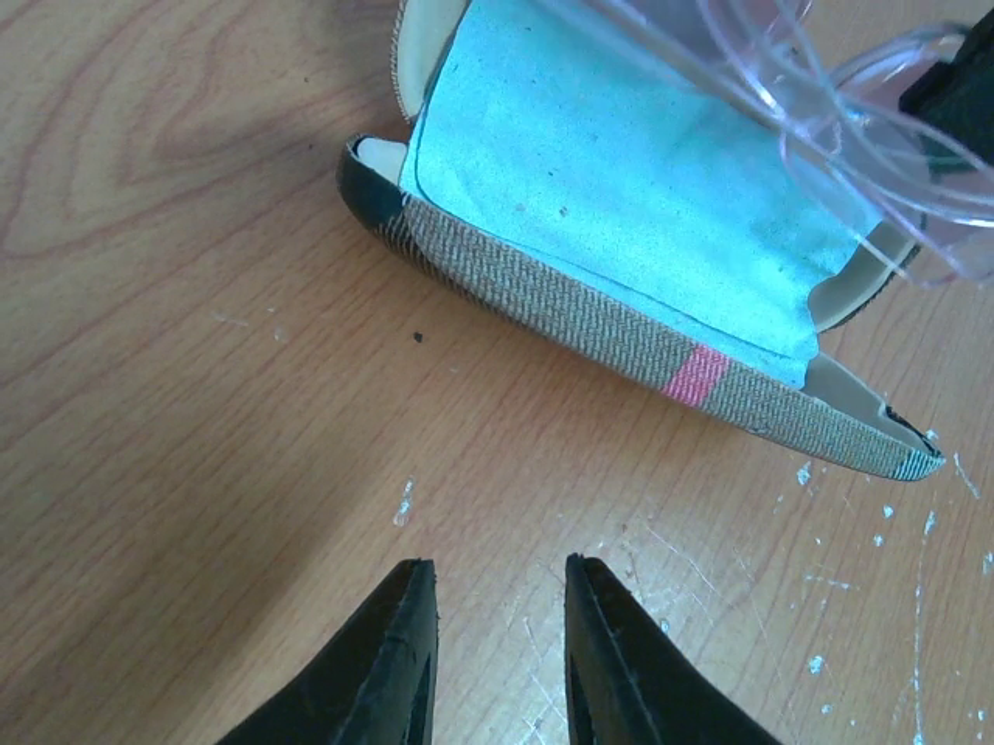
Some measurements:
How far forward is the case located at (622, 332), measured from the fingertips along where the gripper points?
(1) 9 mm
(2) 19 mm
(3) 76 mm
(4) 38 mm
Answer: 4
to reach the cloth located at (622, 173) do the jaws go right?
(1) No
(2) Yes
Answer: 2
Left or right: where is the case located at (622, 332) relative to the jaws?
(1) left
(2) right
Answer: 2
How far forward until the jaws are level with the cloth located at (622, 173)?
(1) 94 mm
(2) 178 mm
Answer: 1
